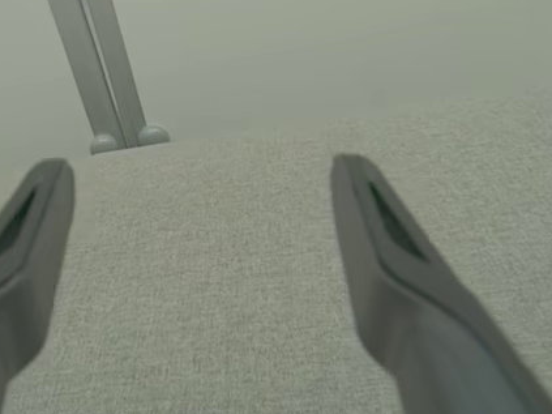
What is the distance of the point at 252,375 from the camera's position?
279mm

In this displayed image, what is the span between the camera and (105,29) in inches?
29.11

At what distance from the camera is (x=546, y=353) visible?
273 mm

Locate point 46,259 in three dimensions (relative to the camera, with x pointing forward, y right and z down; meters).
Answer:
(0.088, -0.032, 0.007)

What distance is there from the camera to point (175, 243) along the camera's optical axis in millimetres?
360

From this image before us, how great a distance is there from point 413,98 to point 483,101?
353 millimetres

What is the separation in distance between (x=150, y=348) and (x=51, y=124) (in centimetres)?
58.3

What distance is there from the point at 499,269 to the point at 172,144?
10.32 inches

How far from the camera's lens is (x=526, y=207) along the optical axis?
1.149 feet

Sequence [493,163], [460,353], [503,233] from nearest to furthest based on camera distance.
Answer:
[460,353] < [503,233] < [493,163]

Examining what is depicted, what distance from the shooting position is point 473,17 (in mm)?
766

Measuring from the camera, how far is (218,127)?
2.686 ft

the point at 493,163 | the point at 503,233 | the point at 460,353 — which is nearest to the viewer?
the point at 460,353

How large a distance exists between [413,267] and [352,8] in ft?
2.313

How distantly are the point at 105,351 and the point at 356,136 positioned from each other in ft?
0.761

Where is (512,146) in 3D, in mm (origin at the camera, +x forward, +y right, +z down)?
(403, 139, -37)

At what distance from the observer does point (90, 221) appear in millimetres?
394

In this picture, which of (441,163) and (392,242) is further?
(441,163)

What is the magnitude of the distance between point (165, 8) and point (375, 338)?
701 mm

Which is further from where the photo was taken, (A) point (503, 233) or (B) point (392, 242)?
(A) point (503, 233)

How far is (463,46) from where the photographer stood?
785 millimetres

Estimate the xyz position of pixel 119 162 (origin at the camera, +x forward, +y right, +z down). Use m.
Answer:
(0.477, -0.118, -0.033)
